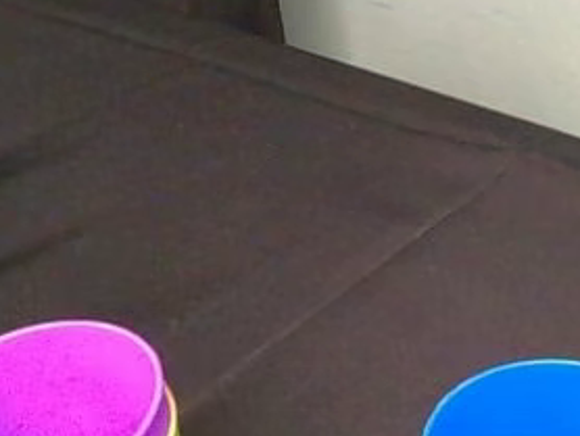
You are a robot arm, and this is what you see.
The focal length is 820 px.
(1) how far is point (x=251, y=305) from point (x=243, y=195) in real life
In meters, please. Roughly is fine. Digits only.
Solution: 0.10
(2) From the camera, how far is point (x=34, y=199) in meters? Roughly is fine. Digits only.
Solution: 0.48
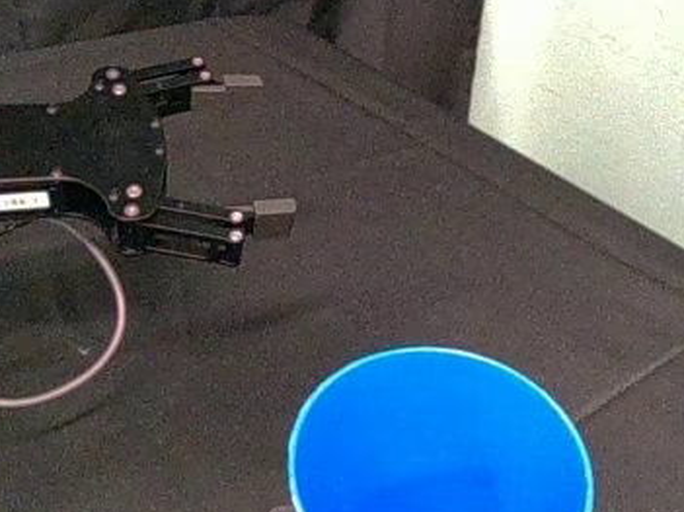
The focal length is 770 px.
(3) how far is point (x=123, y=489) from point (x=624, y=312) in real life
In meters, please. Roughly is fine. Digits only.
Solution: 0.29
(4) From the camera, how far is point (x=345, y=468) in meters? Roughly is fine. Digits only.
Solution: 0.18
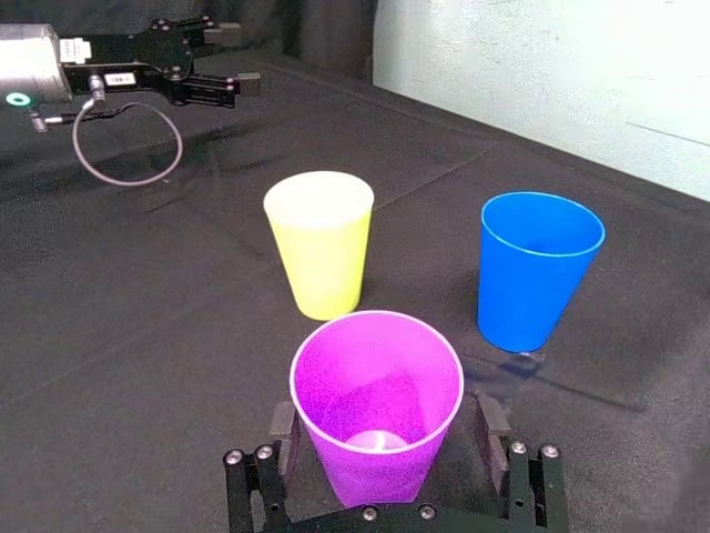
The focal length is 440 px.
(5) how far is point (x=516, y=82) from point (x=535, y=432) in real life
In meters, please. Roughly is fine. Digits only.
Solution: 0.71
(6) From the camera, how far is point (x=20, y=490) in meters? Roughly is fine. Digits only.
Solution: 0.21
